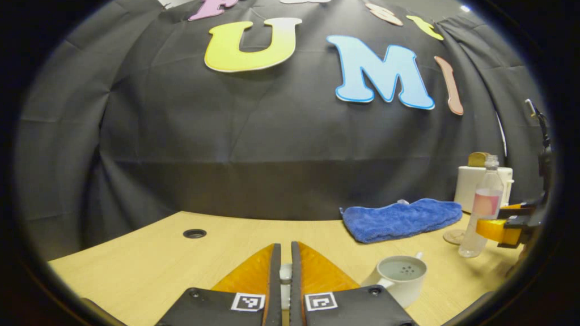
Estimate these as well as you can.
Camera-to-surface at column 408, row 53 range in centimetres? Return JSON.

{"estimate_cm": 47.7}

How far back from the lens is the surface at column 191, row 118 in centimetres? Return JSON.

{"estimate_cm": 47.7}

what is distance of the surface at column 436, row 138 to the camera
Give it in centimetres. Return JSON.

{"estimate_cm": 49.1}

